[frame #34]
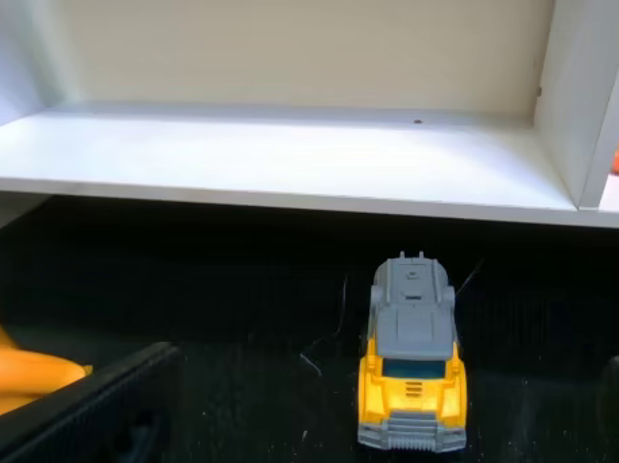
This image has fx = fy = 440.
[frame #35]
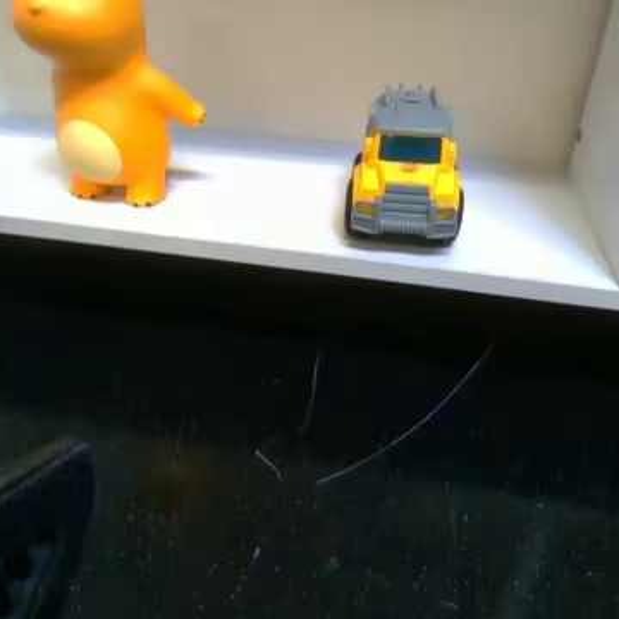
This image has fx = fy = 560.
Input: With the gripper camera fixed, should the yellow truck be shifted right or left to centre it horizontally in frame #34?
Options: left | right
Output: left
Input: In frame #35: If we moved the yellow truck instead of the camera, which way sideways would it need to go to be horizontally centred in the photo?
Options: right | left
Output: left
